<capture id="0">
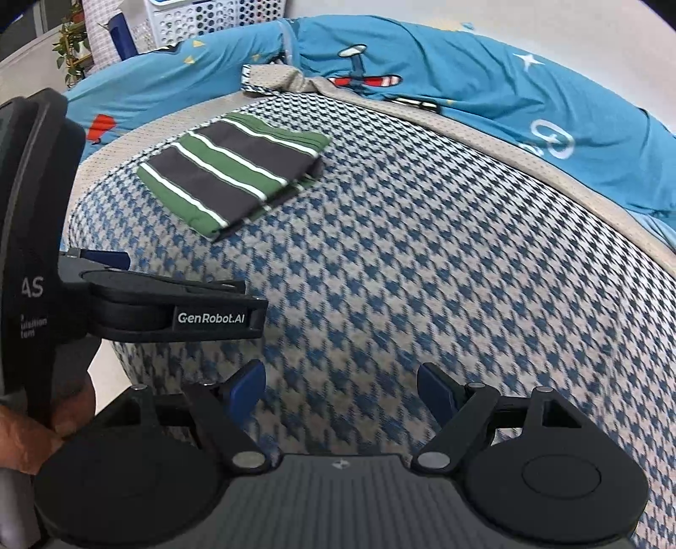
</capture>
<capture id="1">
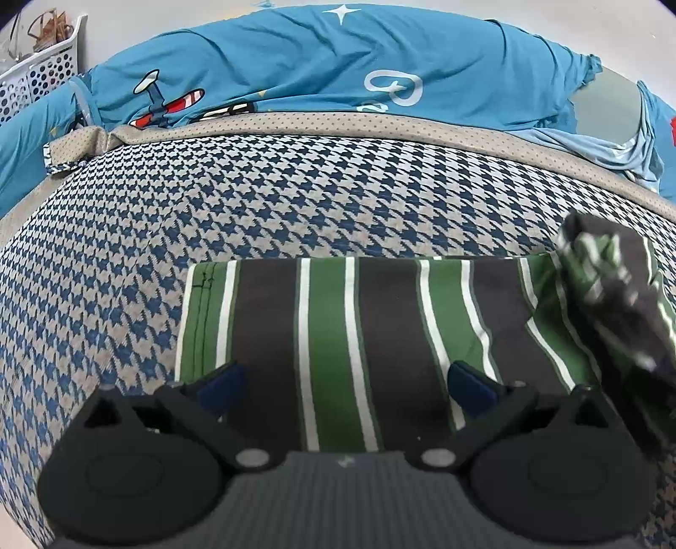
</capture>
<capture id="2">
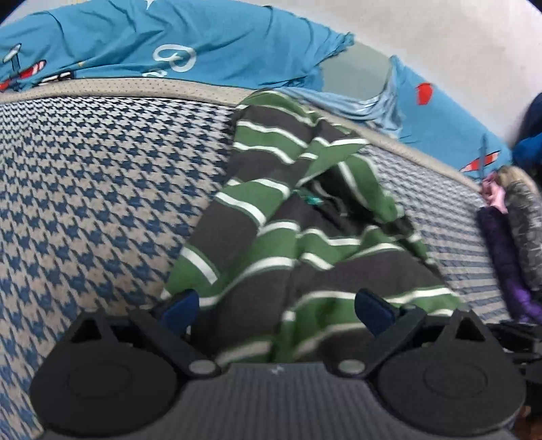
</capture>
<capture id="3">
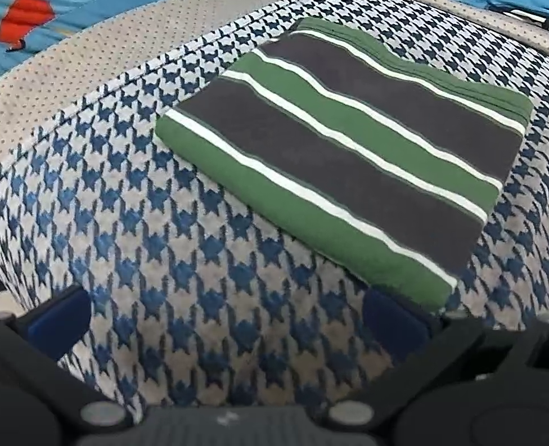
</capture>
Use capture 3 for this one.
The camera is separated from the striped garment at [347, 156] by 240 mm.
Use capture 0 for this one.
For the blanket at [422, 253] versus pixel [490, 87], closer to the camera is the blanket at [422, 253].
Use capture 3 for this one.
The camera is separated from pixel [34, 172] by 268 mm.
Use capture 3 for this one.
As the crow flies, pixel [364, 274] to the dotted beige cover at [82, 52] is 314 mm.
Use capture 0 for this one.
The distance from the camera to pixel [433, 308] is 251 mm.
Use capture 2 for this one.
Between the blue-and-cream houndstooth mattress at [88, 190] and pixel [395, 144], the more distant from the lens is pixel [395, 144].
